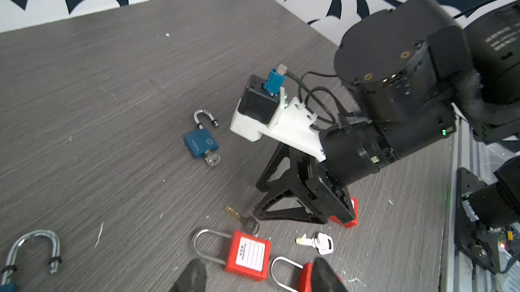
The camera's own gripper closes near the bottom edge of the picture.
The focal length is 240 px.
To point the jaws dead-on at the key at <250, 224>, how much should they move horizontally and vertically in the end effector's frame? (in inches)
0.2 inches left, then 5.7 inches down

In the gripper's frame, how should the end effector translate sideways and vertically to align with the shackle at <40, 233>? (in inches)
8.2 inches left, then 3.8 inches down

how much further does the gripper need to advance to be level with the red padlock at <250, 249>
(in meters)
0.128 meters

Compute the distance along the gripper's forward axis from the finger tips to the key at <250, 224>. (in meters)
0.167 meters

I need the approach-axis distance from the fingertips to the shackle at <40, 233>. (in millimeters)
110 millimeters

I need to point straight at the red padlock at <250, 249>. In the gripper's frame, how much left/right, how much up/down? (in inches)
0.1 inches left, then 5.6 inches down

